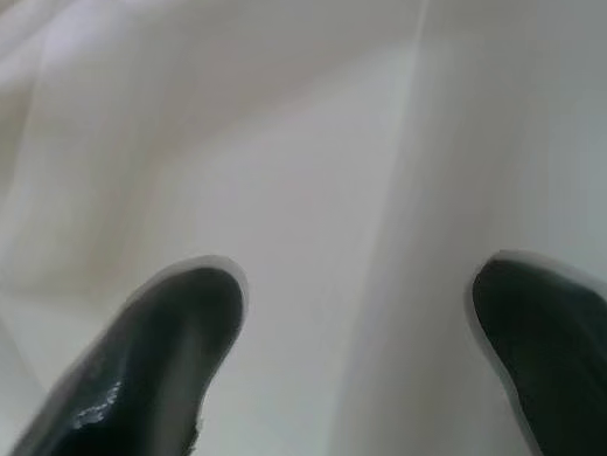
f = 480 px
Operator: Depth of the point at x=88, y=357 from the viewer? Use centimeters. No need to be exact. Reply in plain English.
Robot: 6 cm or so.
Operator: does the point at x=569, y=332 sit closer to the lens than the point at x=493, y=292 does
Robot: yes
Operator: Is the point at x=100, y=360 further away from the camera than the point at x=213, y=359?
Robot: no
